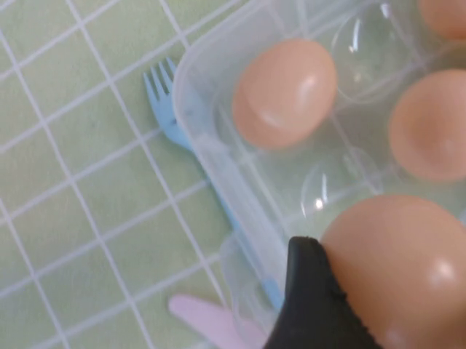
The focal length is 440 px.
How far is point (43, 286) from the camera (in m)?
0.273
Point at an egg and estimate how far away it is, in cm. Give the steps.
Pixel: (285, 92)
Opposite edges: (242, 136), (327, 52)
Apparent size = sqrt((327 - 242)^2 + (136 - 52)^2) = 120 px
True size ≈ 5.5 cm
Depth = focal length * true size / apparent size = 440 * 5.5 / 120 = 20.2 cm
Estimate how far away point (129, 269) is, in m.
0.260
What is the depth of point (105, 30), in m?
0.272
